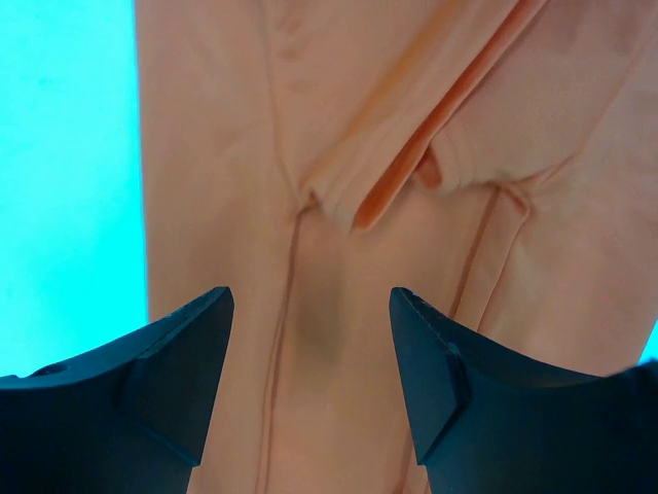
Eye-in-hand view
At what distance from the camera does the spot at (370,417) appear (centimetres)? 24.2 centimetres.
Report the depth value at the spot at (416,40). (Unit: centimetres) 16.5 centimetres.
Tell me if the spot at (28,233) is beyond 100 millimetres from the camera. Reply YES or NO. YES.
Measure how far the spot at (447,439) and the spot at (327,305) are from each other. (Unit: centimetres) 14.0 centimetres.
